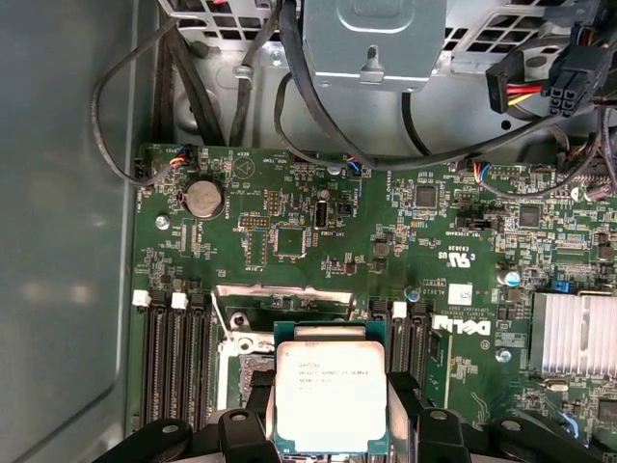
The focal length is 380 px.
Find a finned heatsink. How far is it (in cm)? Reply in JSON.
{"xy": [578, 334], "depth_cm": 20.0}
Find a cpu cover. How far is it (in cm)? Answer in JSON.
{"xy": [281, 294], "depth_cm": 21.3}
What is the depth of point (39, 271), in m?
0.146
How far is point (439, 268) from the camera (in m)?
0.212
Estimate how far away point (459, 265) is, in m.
0.211
